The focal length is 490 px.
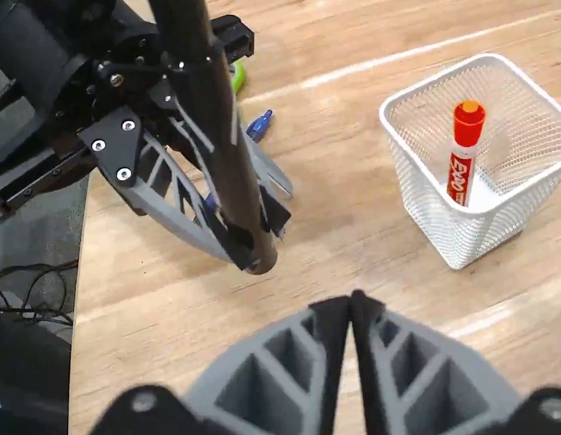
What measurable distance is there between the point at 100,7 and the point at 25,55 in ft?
0.172

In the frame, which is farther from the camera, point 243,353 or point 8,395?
point 8,395

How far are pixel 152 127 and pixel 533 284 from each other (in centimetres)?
26.8

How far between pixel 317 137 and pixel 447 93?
14.8cm

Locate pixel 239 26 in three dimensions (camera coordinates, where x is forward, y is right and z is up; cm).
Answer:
(25.7, -2.4, 10.3)

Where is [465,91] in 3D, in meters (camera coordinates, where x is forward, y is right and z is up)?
(0.308, 0.124, 0.084)

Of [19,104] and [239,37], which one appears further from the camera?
[19,104]

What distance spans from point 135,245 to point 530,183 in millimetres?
306

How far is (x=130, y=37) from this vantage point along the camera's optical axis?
214 millimetres

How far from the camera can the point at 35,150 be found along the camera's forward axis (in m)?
0.219

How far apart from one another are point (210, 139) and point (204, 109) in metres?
0.014

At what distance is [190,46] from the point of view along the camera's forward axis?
0.128 m

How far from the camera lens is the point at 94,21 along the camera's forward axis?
0.654 feet

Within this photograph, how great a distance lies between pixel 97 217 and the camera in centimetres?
43.3

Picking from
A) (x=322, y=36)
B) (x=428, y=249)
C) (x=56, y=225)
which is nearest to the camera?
(x=428, y=249)

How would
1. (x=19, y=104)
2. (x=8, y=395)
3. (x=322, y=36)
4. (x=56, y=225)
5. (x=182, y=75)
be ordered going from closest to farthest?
(x=182, y=75) → (x=322, y=36) → (x=8, y=395) → (x=56, y=225) → (x=19, y=104)

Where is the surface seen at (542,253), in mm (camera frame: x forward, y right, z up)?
(328, 188, -29)

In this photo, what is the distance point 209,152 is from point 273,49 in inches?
14.63

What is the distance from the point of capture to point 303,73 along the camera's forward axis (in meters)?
0.472

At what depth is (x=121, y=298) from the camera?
38.6 centimetres

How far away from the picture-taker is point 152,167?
220mm

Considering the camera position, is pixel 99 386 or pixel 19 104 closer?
pixel 99 386

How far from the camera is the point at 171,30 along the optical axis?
0.405ft
